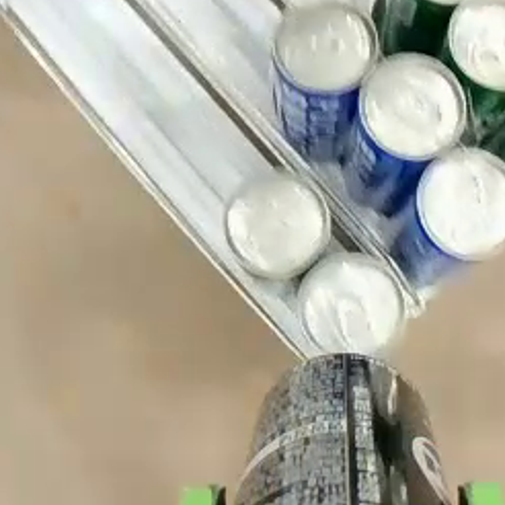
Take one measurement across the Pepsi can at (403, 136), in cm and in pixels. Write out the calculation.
Actual span ≈ 4.3 cm
Edge pixels: (359, 98), (429, 158)
Span in the image = √((429 − 359)² + (158 − 98)²) = 92 px
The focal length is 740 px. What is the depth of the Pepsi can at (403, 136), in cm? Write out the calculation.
Distance = focal length × actual span ÷ span in the image = 740 × 4.3 ÷ 92 = 34.6 cm
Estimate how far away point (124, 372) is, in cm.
46.3
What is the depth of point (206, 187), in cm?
47.0
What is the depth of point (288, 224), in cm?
34.9
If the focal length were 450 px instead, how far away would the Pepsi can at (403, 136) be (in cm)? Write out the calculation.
Distance = focal length × actual span ÷ span in the image = 450 × 4.3 ÷ 92 = 21.0 cm
